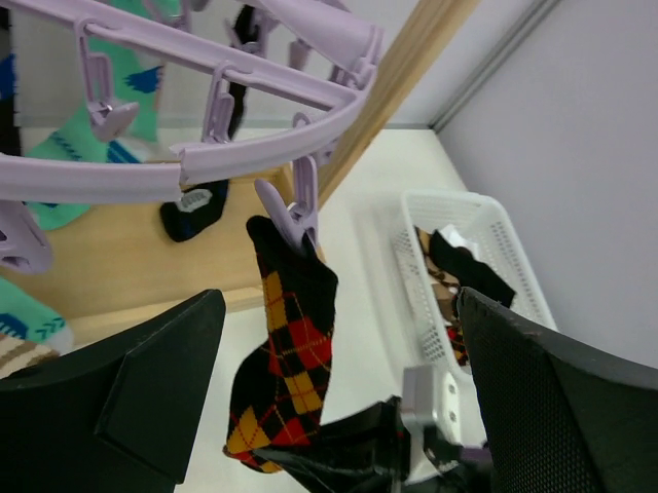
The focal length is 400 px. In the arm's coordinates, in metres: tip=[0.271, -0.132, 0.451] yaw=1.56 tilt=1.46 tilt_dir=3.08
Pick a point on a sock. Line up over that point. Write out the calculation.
Sock: pixel (282, 379)
Going straight down, the gripper lands at: (190, 442)
Error right in the picture ≈ 0.032 m
Error up in the picture ≈ 0.016 m
Picture right, in the arm's axes = (cos(yaw), sin(yaw)) = (cos(1.56), sin(1.56)) = (0.011, 1.000)
Picture up, in the arm's axes = (-sin(yaw), cos(yaw)) = (-1.000, 0.011)
Move = error right × picture right + error up × picture up = 0.032 × (0.011, 1.000) + 0.016 × (-1.000, 0.011) = (-0.016, 0.032) m
Target = tip + move = (0.271, -0.132) + (-0.016, 0.032) = (0.255, -0.100) m
Distance to move = √((-0.016)² + 0.032²) = 0.036 m
Already lined up (within 0.02 m)? 0.036 ≥ 0.02, so no
